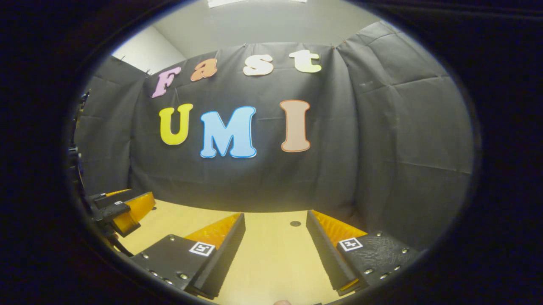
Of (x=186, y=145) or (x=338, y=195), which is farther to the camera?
(x=186, y=145)

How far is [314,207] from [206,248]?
0.768 m

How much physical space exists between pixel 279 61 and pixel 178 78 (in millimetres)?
760

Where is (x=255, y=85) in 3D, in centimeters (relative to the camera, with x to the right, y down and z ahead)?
(-9.5, -45.5, 68.1)

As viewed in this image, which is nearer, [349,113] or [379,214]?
[379,214]

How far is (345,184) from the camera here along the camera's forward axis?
25.07 inches

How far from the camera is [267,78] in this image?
0.675 meters

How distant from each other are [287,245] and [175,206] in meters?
0.707

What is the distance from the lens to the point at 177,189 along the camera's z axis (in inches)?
30.03

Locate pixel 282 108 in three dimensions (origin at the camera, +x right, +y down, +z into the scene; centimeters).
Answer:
(5.6, -28.5, 67.8)

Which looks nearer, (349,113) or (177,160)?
(349,113)

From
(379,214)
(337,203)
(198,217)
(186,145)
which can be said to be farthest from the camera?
(186,145)

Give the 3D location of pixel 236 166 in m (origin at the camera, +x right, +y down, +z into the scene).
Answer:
(-0.195, 0.063, 0.727)

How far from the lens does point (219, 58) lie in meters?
0.672

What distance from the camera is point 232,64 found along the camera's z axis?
26.38 inches

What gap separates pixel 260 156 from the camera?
709 mm

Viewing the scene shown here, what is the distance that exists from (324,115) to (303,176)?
15.56 inches

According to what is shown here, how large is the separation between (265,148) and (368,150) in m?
0.525

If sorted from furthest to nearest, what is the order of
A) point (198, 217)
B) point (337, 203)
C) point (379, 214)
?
point (337, 203), point (198, 217), point (379, 214)

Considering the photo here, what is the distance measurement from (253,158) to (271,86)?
47.1cm

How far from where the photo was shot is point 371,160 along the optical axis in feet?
1.726

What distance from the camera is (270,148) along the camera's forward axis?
70.2 cm

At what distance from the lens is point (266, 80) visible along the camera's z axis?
2.218ft
